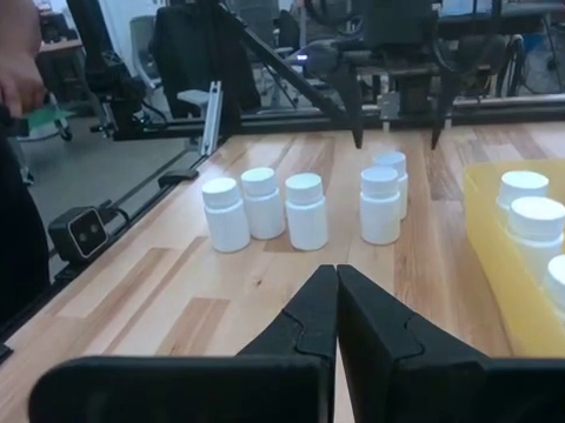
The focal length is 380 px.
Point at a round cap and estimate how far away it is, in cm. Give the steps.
Pixel: (304, 182)
Opposite edges: (286, 191), (321, 187)
Apparent span = sqrt((321 - 286)^2 + (191 - 187)^2) = 35 px
Physical span: about 3.4 cm
Distance = focal length * physical span / apparent span = 380 * 3.4 / 35 = 36.9 cm
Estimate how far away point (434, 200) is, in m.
0.45
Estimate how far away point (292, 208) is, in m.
0.37
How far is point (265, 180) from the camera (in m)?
0.39
